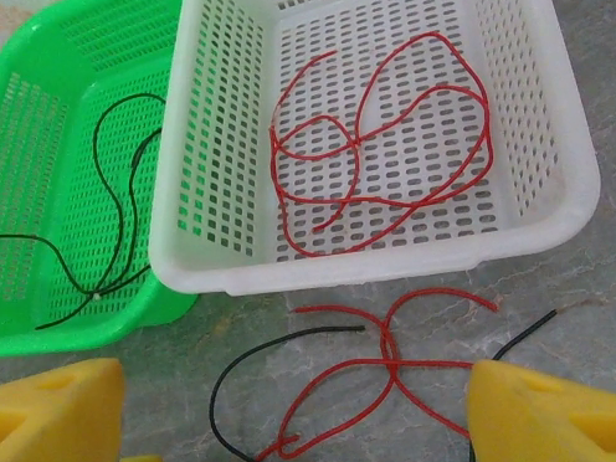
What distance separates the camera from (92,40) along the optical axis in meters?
0.53

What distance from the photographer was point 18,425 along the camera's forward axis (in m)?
0.07

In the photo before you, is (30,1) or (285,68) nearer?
(285,68)

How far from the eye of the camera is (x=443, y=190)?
0.36 meters

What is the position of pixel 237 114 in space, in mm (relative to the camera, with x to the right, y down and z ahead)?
(-61, -101, 416)

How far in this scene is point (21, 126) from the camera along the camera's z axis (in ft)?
1.67

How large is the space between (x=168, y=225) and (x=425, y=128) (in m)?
0.21

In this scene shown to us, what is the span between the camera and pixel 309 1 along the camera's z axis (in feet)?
1.56

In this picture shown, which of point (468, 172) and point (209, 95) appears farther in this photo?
point (209, 95)

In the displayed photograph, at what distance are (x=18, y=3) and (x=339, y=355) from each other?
507 millimetres

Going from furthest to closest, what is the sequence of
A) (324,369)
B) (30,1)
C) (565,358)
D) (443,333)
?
(30,1), (324,369), (443,333), (565,358)

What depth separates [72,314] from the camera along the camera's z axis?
0.45 meters

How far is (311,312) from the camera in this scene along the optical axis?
1.237 feet

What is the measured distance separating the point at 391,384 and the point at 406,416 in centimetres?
2.2

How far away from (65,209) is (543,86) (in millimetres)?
470

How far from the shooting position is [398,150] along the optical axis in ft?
1.28

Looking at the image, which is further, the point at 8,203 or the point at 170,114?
the point at 8,203

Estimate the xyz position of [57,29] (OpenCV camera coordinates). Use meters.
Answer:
(-0.278, -0.224, 0.517)

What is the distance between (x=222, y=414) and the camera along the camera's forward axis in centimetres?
37.5

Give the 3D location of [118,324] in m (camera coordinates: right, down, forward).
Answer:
(-0.125, 0.062, 0.319)

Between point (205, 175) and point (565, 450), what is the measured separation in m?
0.33

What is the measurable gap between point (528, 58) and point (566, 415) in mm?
270

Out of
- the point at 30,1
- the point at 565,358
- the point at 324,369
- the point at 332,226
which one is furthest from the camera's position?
the point at 30,1
